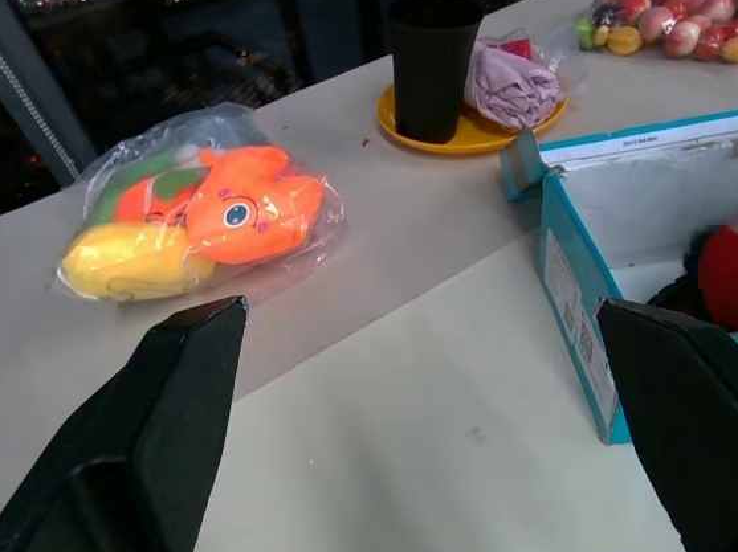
Of the surface at (x=407, y=512) and the surface at (x=694, y=391), the camera is farther from the surface at (x=407, y=512).
The distance from the surface at (x=19, y=351) to the surface at (x=175, y=395) is 36 cm.
Depth-wise, the surface at (x=19, y=351) exceeds the surface at (x=408, y=503) by 12 cm.
The surface at (x=175, y=395) lies at roughly 7 cm from the camera.
A straight line from the surface at (x=694, y=391) to the surface at (x=408, y=503) would be 20 cm long.
The image puts the surface at (x=698, y=25) at a depth of 47 cm.
From the viewpoint of this photo, the surface at (x=488, y=103) is 46 cm away.
In the real scene, the surface at (x=698, y=25) and the surface at (x=488, y=103) are separated by 21 cm, point to point.
